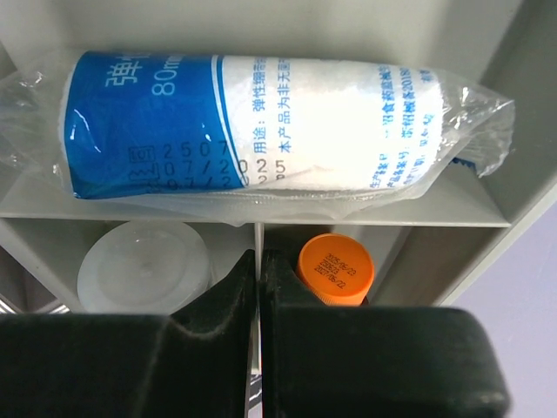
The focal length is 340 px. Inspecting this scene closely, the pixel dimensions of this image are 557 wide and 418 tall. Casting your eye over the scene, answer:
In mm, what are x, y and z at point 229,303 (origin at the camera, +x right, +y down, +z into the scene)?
(-12, 22, 81)

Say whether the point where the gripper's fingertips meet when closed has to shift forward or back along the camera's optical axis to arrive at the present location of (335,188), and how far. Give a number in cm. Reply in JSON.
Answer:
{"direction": "back", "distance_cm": 3.5}

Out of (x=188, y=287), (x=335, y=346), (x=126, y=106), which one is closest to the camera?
(x=335, y=346)

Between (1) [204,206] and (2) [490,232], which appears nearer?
(1) [204,206]

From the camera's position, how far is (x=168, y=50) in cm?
12.1

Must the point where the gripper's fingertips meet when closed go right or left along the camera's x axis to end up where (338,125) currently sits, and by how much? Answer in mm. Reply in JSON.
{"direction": "right", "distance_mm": 26}

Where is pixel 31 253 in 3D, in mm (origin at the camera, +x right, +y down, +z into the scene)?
(-82, 14, 112)

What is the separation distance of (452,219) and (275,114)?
0.075m

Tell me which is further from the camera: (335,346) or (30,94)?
(30,94)

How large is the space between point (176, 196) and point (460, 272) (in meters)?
0.123

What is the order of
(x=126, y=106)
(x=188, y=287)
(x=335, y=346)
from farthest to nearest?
(x=188, y=287), (x=126, y=106), (x=335, y=346)

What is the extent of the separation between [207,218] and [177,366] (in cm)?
8.2

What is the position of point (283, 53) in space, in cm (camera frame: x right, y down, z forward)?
(0.2, -5.8, 12.5)

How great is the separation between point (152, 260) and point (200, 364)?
0.094 m

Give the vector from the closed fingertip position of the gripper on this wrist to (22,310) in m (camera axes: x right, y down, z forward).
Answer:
(-0.131, 0.036, 0.034)

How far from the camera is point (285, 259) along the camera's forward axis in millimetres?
120

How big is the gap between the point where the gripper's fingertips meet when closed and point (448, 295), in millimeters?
88

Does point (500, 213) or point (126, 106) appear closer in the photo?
point (126, 106)

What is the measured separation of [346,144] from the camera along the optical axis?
0.104 metres

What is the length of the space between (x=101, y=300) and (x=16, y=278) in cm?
12.4

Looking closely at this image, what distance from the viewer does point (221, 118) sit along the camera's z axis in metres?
0.097

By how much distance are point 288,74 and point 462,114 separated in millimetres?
62

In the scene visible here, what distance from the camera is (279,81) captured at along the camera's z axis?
100mm

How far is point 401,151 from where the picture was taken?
0.107m

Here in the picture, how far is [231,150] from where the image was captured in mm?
101

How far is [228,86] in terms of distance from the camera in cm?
9.7

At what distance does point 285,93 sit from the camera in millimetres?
99
